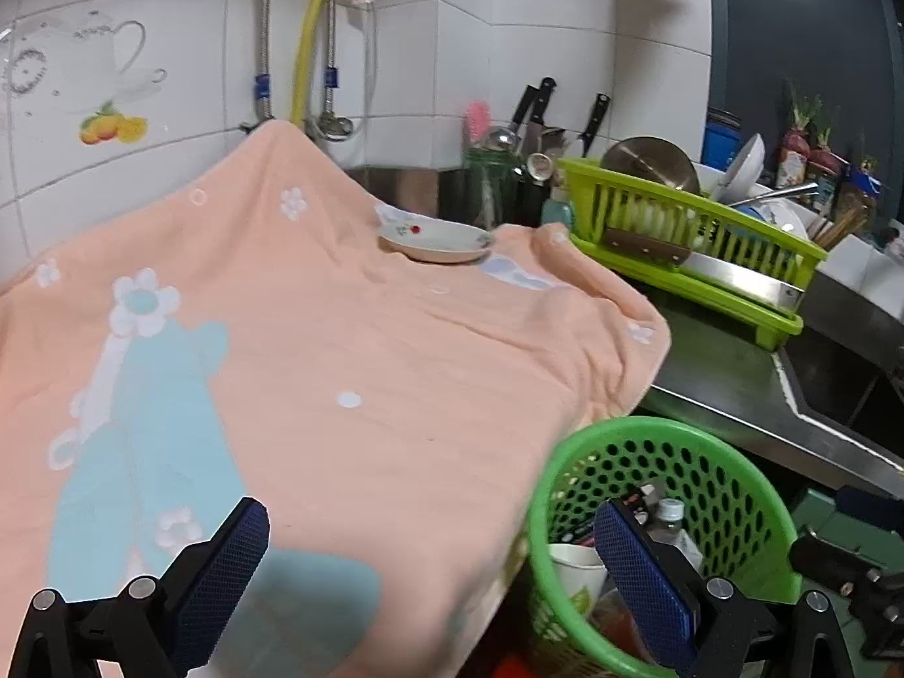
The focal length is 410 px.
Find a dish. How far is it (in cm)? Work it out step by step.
Position in the image: (452, 237)
Endpoints: (378, 236), (491, 246)
Span in the image = sqrt((491 - 378)^2 + (246 - 236)^2) = 113 px
True span: about 17.9 cm
Depth = focal length * true span / span in the image = 410 * 17.9 / 113 = 64.9 cm
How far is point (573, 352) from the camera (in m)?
0.363
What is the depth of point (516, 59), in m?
0.648
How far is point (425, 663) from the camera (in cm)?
17.8
